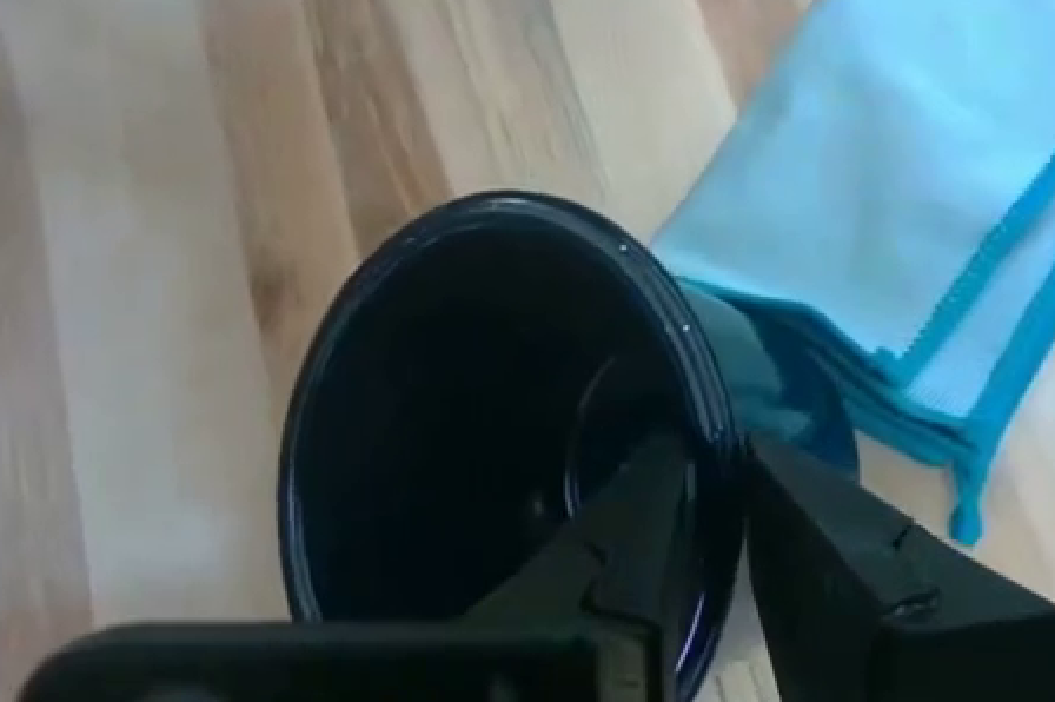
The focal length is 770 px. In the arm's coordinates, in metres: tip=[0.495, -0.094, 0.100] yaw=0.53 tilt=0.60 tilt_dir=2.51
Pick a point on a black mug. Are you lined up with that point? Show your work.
Black mug: pixel (509, 354)
Going straight down, the gripper lands at: (709, 458)
Gap right in the image ≈ -0.050 m
Gap up in the image ≈ 0.022 m
Image right, in the arm's axes = (cos(yaw), sin(yaw)) = (cos(0.53), sin(0.53)) = (0.863, 0.506)
Image up, in the arm's axes = (-sin(yaw), cos(yaw)) = (-0.506, 0.863)
Move = gap right * image right + gap up * image up = -0.050 * (0.863, 0.506) + 0.022 * (-0.506, 0.863) = (-0.054, -0.006) m
New position = tip + move = (0.495, -0.094) + (-0.054, -0.006) = (0.441, -0.100) m
Distance to move = sqrt((-0.054)^2 + (-0.006)^2) = 0.054 m
Lined up (within 0.02 m)? 0.054 >= 0.02, so no
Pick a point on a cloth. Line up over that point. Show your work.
Cloth: pixel (898, 217)
Going straight down, the gripper lands at: (709, 458)
Gap right in the image ≈ 0.035 m
Gap up in the image ≈ 0.062 m
Image right, in the arm's axes = (cos(yaw), sin(yaw)) = (cos(0.53), sin(0.53)) = (0.863, 0.506)
Image up, in the arm's axes = (-sin(yaw), cos(yaw)) = (-0.506, 0.863)
Move = gap right * image right + gap up * image up = 0.035 * (0.863, 0.506) + 0.062 * (-0.506, 0.863) = (-0.001, 0.071) m
New position = tip + move = (0.495, -0.094) + (-0.001, 0.071) = (0.494, -0.023) m
Distance to move = sqrt((-0.001)^2 + 0.071^2) = 0.071 m
Already lined up (within 0.02 m)? 0.071 >= 0.02, so no
